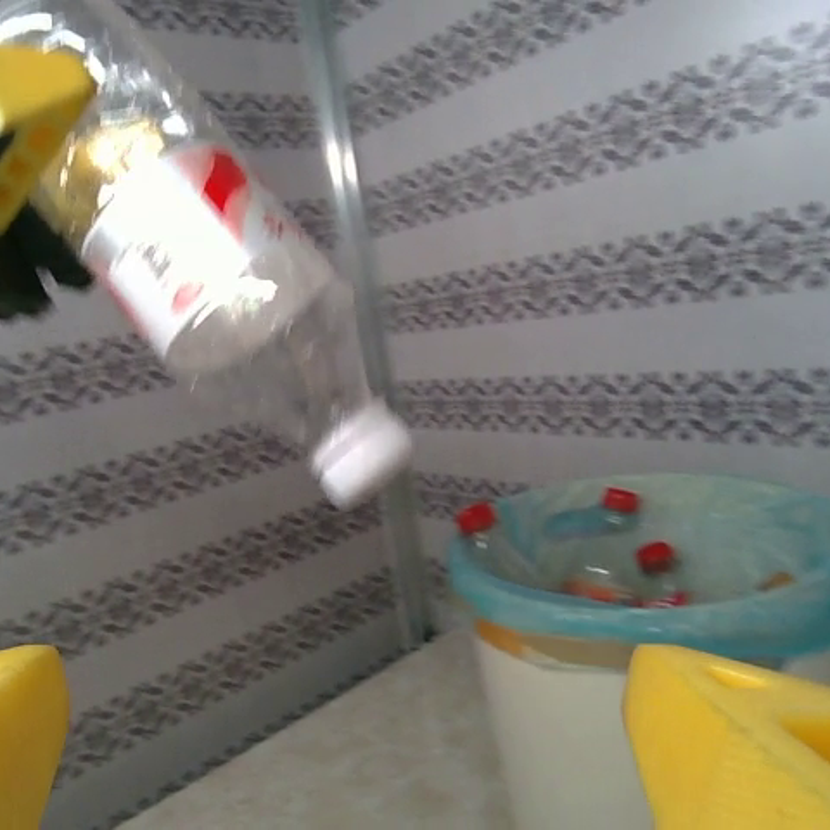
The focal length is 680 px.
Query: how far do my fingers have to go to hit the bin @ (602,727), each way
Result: 159 mm right, 274 mm down and 220 mm forward to reach the bin @ (602,727).
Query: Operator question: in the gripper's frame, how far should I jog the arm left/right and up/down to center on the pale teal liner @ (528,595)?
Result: In the gripper's frame, pointing the fingers straight at the pale teal liner @ (528,595) calls for a shift of 115 mm right and 207 mm down.
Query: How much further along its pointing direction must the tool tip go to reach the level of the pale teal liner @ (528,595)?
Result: Estimated 263 mm.
